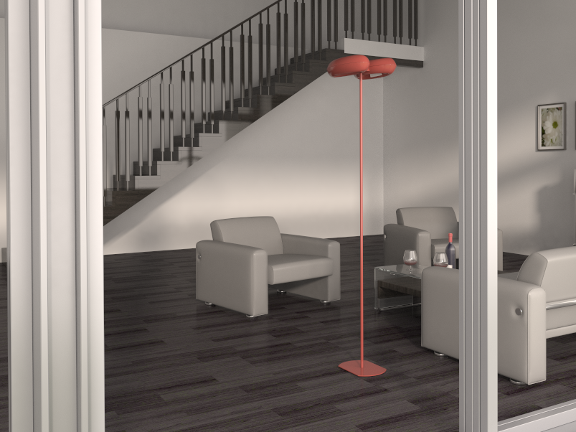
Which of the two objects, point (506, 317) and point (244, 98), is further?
point (244, 98)

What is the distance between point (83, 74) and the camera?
1640mm

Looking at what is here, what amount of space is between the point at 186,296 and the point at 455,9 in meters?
6.00

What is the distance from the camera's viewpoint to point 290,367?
150 inches

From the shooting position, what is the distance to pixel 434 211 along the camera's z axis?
6.94 metres

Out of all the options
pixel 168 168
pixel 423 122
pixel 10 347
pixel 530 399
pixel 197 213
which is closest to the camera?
pixel 10 347

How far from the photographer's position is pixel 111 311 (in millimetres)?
5221

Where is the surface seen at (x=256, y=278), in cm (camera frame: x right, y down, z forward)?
(-24, 47, 490)

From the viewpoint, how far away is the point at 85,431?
1.71 m

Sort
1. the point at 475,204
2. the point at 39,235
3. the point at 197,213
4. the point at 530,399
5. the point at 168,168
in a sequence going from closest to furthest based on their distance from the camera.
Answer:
1. the point at 39,235
2. the point at 475,204
3. the point at 530,399
4. the point at 168,168
5. the point at 197,213

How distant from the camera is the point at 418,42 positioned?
32.2 ft

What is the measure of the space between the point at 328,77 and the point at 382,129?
53.7 inches

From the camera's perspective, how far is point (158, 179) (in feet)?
25.5

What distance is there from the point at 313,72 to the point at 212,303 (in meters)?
4.48

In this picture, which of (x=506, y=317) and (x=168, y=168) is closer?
(x=506, y=317)

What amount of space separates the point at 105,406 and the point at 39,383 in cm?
164

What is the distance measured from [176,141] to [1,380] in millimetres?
5461

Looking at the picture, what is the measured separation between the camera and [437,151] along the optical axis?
9.60m

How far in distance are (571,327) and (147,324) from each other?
114 inches

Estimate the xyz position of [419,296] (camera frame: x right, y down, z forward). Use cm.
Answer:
(98, 59, 477)

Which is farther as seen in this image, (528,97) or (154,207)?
(154,207)

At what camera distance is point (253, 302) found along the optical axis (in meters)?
4.91

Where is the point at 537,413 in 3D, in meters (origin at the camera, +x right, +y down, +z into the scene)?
(1.11, 0.87, 2.90)
